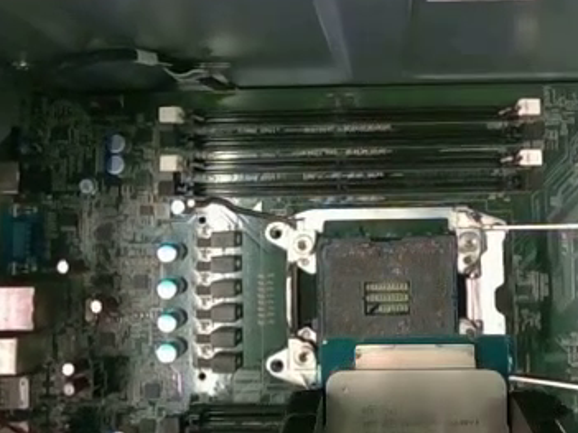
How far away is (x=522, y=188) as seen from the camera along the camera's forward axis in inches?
10.47

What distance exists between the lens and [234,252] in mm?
287

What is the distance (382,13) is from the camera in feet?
0.611

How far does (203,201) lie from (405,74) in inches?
4.01

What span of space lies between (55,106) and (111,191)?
1.81 inches

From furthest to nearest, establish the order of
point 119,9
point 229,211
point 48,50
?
point 229,211 → point 48,50 → point 119,9

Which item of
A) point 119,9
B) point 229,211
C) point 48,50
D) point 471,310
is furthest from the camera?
point 229,211

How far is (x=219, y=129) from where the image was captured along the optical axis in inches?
11.26

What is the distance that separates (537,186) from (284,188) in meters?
0.108

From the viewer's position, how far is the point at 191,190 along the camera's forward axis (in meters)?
0.283

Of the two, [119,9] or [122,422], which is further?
[122,422]

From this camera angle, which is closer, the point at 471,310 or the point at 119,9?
the point at 119,9

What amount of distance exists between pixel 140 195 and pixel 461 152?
5.50 inches

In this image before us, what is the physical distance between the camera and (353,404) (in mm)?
157

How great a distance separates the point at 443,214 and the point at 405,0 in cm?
11.9

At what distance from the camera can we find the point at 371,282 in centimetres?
27.4

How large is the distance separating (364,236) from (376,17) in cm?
11.1

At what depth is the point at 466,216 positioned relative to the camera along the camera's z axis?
270mm

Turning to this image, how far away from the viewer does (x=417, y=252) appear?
0.891ft

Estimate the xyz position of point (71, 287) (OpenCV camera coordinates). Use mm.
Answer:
(-92, 30, 297)

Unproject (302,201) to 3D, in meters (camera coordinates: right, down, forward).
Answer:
(0.006, -0.007, 0.283)

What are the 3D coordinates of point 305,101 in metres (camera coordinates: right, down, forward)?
(0.007, -0.050, 0.283)

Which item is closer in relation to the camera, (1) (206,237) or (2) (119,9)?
(2) (119,9)
